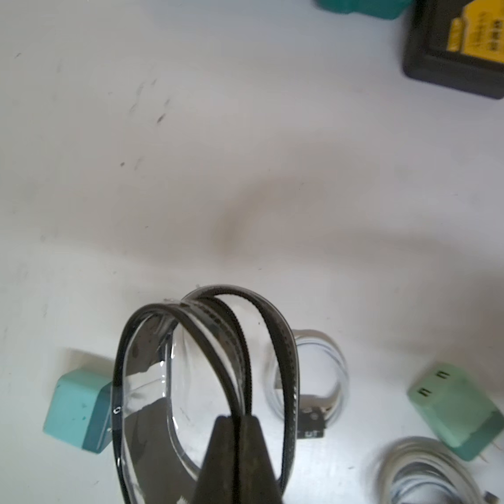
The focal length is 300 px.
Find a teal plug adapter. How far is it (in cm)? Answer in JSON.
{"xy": [466, 422], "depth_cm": 20.2}
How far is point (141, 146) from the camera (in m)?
0.240
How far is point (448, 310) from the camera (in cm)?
22.8
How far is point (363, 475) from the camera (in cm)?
22.1
